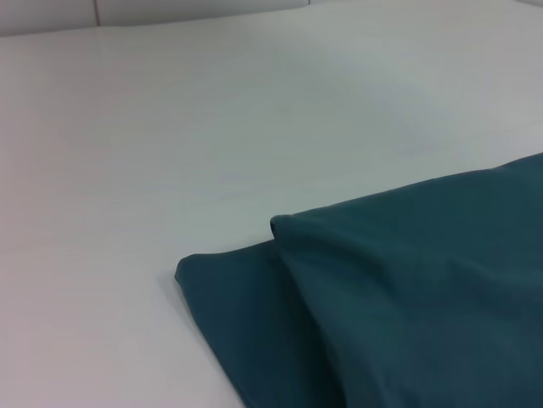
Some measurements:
Q: Estimate depth: the shirt at (406, 290). Measure in millimetres. Just the number.
A: 302
Q: Figure out the depth difference between the surface at (420, 66) and the closer surface at (50, 276)
Measure in millimetres. Just the number.
A: 361
Q: Can you tell me whether the surface at (91, 284) or the surface at (335, 325) is closer to the camera?
A: surface at (335, 325)
Q: is the surface at (520, 68) behind the surface at (541, 107) depth-wise
A: yes
Q: I want to know how far the surface at (405, 146) is from the camera. Measure in millimetres. Just the number.
A: 492
Q: Next, the distance between the surface at (335, 325) and the shirt at (406, 290). Measure in millimetres. Just the number.
A: 57
Q: How far are the surface at (50, 276) and the surface at (541, 107) from each other in millimetres? Just the number.
A: 524
